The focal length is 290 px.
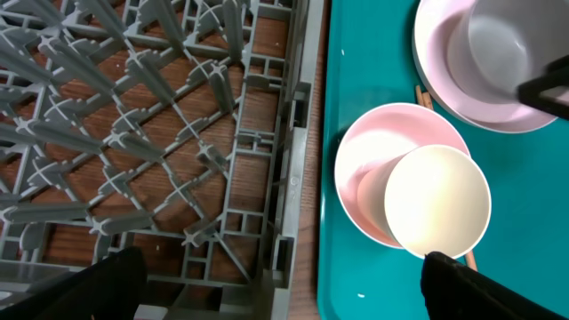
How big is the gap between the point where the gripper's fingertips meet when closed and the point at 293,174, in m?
0.08

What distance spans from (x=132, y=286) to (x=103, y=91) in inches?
8.31

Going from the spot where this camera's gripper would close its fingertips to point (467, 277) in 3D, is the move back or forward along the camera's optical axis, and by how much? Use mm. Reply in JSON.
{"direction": "back", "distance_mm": 21}

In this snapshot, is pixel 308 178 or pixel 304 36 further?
pixel 308 178

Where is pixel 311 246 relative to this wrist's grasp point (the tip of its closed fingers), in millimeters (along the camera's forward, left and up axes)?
(173, -25, -46)

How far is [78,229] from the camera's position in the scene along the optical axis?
0.25 m

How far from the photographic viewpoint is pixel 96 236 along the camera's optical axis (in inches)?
9.83

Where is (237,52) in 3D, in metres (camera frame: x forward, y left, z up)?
(0.255, 0.042, 0.097)

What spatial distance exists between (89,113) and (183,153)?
0.299 ft

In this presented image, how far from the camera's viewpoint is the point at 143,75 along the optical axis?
0.20 meters

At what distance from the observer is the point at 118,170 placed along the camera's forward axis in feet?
0.84

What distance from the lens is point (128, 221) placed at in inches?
8.99

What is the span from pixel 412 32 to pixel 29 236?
0.39 meters

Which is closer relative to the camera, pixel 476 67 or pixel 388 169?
pixel 388 169

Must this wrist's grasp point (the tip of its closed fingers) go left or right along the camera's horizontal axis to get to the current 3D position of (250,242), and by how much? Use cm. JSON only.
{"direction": "left", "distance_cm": 3.1}

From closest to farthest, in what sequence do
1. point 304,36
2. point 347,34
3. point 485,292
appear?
point 485,292 < point 304,36 < point 347,34

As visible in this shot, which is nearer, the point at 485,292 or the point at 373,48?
the point at 485,292

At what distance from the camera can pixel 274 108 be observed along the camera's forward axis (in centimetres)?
27.9

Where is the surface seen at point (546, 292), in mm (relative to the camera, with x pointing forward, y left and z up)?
(290, -264, -133)

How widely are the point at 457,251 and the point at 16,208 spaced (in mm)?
299

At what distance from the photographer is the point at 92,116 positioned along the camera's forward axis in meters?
0.26

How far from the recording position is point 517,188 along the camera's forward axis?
299mm

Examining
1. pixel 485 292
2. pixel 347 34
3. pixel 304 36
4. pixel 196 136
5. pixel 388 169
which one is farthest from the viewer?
pixel 347 34

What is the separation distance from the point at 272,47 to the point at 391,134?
0.14m

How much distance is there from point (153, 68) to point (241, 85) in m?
0.09

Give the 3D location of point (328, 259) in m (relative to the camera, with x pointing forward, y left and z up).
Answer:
(0.265, -0.039, -0.090)

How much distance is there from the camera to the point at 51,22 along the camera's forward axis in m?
0.24
